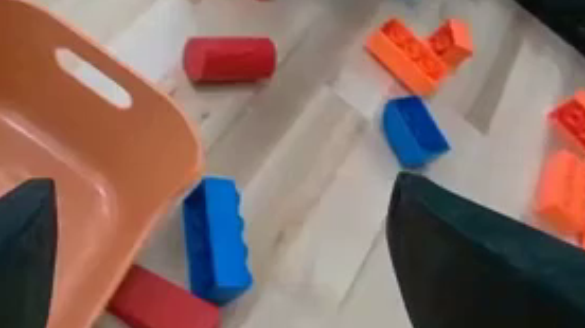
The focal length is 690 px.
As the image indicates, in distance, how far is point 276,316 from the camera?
41.0cm

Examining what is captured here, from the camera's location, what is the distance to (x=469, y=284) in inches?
3.56

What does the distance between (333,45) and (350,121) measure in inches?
2.83

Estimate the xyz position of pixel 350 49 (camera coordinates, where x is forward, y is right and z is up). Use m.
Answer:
(0.566, 0.045, 0.093)

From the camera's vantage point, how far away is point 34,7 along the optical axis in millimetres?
321

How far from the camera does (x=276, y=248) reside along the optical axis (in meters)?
0.433

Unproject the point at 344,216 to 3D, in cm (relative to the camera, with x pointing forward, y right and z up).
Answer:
(47.6, 3.2, -3.4)

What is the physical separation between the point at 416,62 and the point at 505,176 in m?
0.114

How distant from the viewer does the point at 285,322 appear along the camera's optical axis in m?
0.411

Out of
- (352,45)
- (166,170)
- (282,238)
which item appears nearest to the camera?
(166,170)

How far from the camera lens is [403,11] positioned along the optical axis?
24.85 inches

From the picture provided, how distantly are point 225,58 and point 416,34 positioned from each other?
0.232 metres

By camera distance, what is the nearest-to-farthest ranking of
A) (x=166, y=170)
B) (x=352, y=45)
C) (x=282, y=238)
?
1. (x=166, y=170)
2. (x=282, y=238)
3. (x=352, y=45)

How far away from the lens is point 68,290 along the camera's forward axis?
0.343m

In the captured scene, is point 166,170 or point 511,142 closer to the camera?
point 166,170

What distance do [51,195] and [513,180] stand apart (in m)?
0.532

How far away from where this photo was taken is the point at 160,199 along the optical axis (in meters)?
0.348

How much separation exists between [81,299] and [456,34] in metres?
0.397

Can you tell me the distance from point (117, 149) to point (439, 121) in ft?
0.979

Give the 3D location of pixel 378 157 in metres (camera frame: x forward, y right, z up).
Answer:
(0.521, 0.060, 0.006)

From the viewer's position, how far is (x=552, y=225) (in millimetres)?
582

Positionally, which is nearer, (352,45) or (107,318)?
(107,318)

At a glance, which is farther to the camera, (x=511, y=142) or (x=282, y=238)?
(x=511, y=142)
